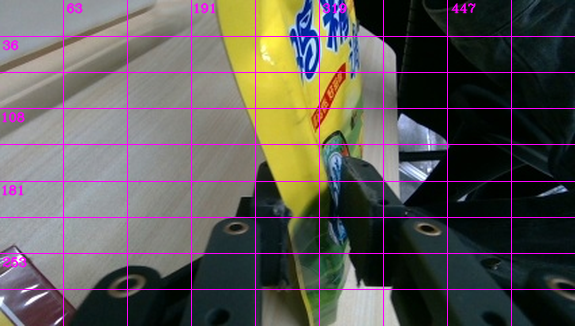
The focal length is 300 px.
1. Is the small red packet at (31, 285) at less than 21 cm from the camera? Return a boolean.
true
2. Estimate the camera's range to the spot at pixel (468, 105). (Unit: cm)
36.1 cm
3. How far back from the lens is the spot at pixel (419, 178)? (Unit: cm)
149.2 cm
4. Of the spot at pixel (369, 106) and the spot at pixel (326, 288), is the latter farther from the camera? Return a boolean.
false
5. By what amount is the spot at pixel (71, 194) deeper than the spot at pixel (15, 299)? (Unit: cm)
4.5 cm
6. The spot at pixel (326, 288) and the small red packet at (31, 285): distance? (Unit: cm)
9.8 cm
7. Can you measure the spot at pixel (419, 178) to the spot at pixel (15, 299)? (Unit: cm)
159.4 cm
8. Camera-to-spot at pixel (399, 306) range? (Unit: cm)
7.3 cm
